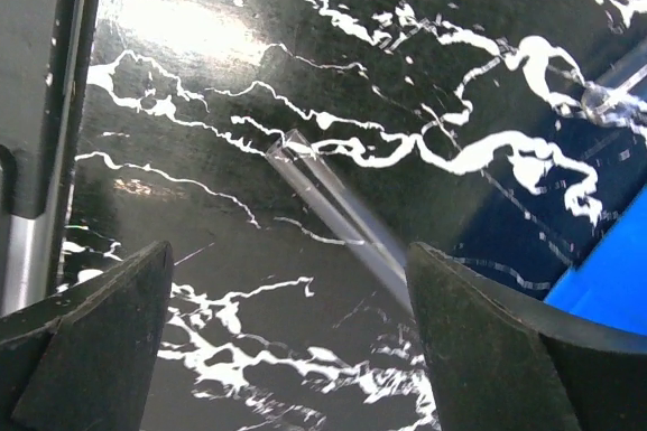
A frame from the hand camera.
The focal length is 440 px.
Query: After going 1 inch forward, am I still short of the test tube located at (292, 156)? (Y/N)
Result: Y
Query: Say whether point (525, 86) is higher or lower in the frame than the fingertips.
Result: Point (525, 86) is higher in the frame.
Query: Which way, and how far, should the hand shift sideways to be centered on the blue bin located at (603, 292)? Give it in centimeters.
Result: The horizontal offset in the image from the tool tip to the blue bin located at (603, 292) is 14.1 centimeters to the right.
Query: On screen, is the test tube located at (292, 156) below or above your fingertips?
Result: The test tube located at (292, 156) appears above the fingertips in the image.
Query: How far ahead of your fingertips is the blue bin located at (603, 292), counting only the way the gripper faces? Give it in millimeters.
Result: In the gripper's forward direction, the gap from the tips to the blue bin located at (603, 292) measures 9 millimeters.
